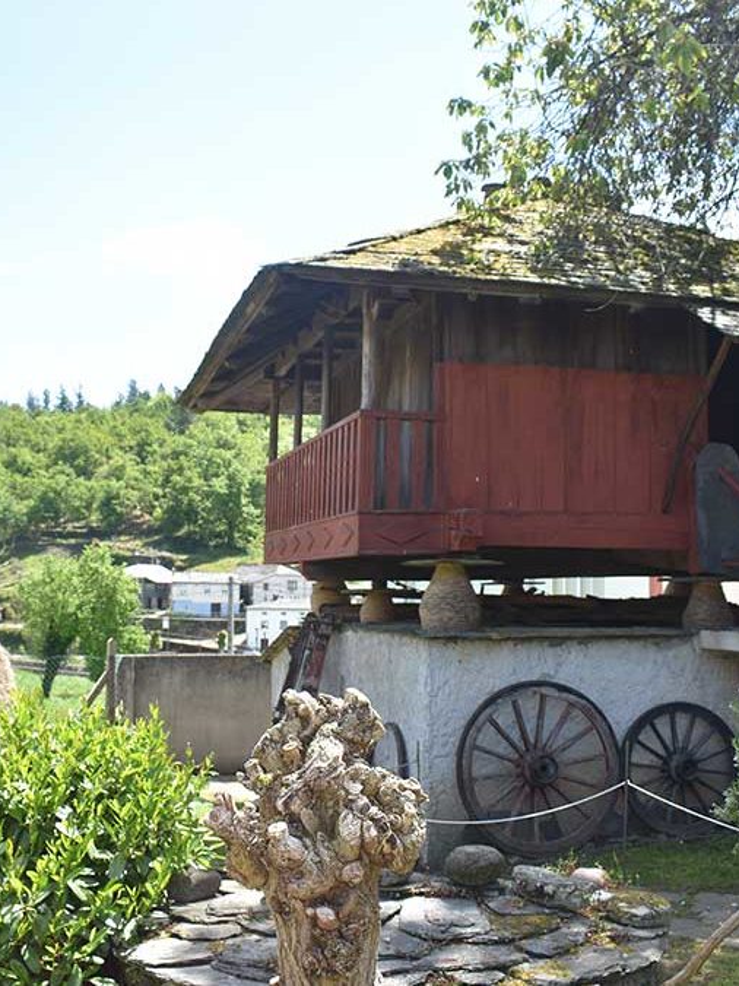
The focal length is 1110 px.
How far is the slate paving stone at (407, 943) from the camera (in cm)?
544.5
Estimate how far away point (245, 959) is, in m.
5.344
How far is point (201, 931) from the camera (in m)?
5.730
